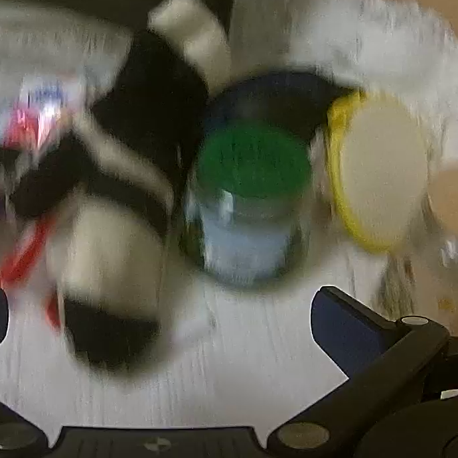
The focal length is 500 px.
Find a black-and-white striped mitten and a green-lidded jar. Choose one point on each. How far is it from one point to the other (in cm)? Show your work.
Black-and-white striped mitten: at (127, 154), depth ≈ 25.4 cm
Green-lidded jar: at (249, 200), depth ≈ 25.5 cm
Offset in the image plane ≈ 6.7 cm
Depth offset = 25.5 − 25.4 = 0.1 cm
Distance = √(offset in the image plane² + depth offset²) = √(6.7² + 0.1²) = 6.7 cm
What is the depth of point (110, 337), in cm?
23.6
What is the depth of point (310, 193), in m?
0.27
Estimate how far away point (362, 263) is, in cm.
31.5
